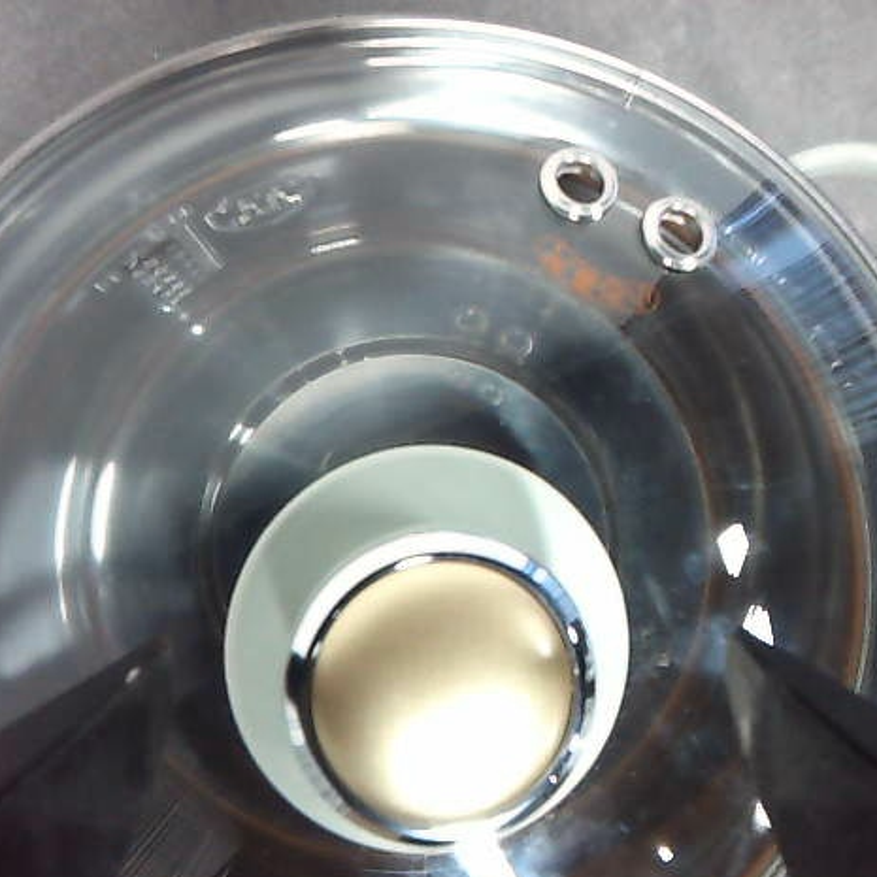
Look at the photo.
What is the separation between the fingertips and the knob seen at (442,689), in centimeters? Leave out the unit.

0.5

